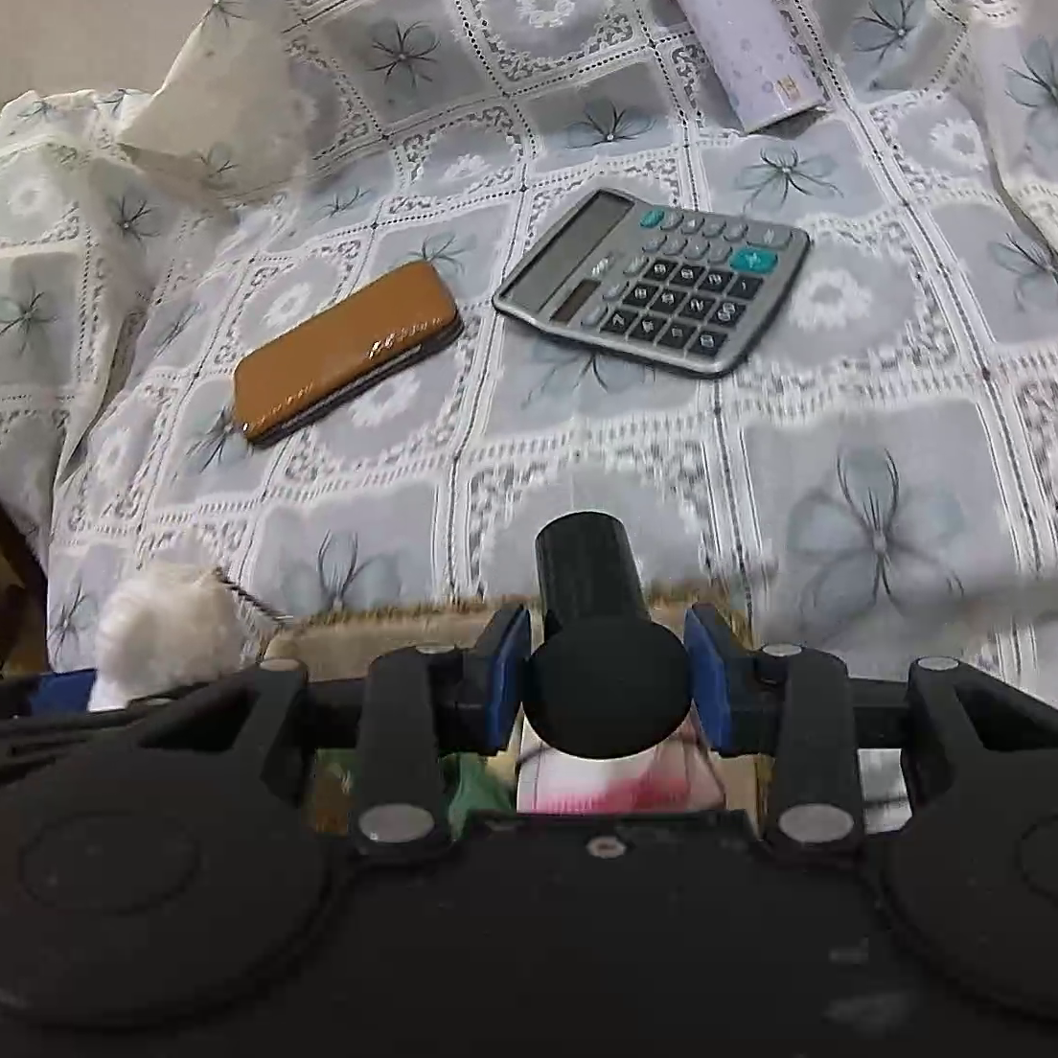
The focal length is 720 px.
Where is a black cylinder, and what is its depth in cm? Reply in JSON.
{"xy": [584, 558], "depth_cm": 14.1}
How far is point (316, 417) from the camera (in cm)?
40.1
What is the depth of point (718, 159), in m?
0.459
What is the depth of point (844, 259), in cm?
35.1
